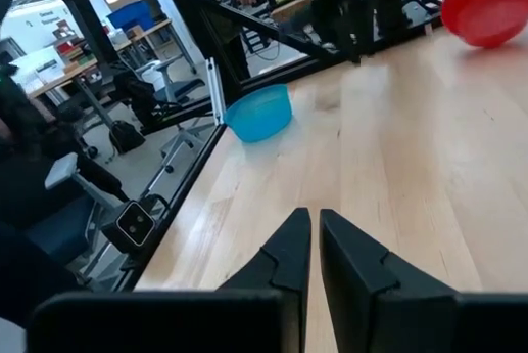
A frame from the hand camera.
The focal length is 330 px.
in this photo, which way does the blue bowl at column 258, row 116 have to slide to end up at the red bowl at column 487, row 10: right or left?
right
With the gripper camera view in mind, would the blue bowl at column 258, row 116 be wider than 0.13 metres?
No
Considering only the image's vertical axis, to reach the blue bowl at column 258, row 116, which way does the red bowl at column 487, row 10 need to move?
down
